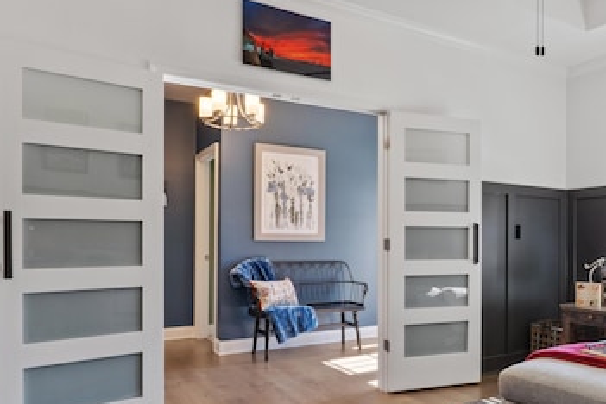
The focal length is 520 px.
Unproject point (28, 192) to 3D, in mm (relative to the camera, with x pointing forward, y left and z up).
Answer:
(2934, 1360, 31)

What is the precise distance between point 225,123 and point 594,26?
10.8ft

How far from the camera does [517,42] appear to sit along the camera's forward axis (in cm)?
437

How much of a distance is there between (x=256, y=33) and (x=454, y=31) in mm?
1673

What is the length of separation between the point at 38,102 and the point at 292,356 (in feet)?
10.7

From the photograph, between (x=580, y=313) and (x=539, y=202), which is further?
(x=539, y=202)

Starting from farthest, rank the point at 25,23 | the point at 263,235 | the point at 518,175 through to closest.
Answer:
1. the point at 263,235
2. the point at 518,175
3. the point at 25,23

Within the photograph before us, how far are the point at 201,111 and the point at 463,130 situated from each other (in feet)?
8.15

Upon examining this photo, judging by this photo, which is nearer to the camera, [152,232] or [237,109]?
[152,232]

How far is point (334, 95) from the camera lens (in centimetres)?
386

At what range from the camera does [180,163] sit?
6.58 metres

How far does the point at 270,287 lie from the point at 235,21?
2.64 meters

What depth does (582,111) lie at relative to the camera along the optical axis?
4828 millimetres

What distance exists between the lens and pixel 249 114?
513 centimetres

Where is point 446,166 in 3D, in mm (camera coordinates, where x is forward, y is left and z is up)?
(4110, -1155, 282)

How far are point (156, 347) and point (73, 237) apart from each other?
0.76 metres

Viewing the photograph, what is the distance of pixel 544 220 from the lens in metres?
4.77

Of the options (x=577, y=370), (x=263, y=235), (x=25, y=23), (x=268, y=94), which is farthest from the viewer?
(x=263, y=235)

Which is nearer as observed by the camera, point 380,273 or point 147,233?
point 147,233

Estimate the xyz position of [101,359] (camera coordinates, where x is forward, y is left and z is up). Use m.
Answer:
(3.03, 1.09, -0.88)

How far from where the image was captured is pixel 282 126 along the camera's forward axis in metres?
6.11

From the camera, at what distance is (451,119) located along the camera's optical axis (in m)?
4.15

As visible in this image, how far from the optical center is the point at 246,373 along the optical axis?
4.58 m
